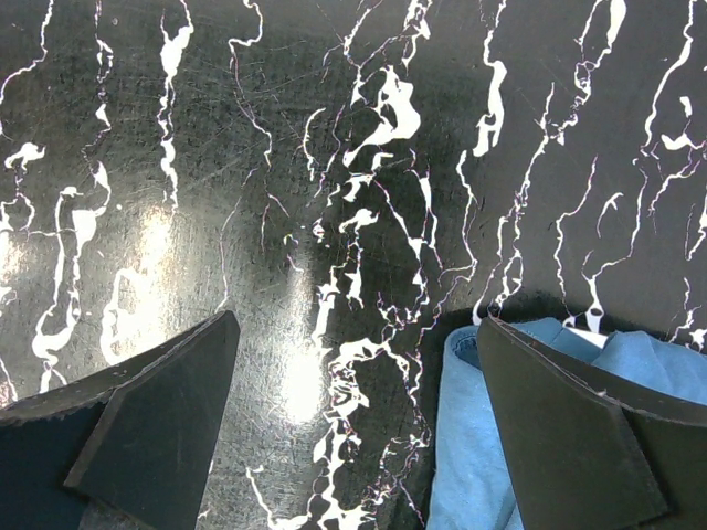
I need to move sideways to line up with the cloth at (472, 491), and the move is 2.4 in to the right.
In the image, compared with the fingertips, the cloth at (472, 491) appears lower.
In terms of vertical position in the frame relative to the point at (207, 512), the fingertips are further up.
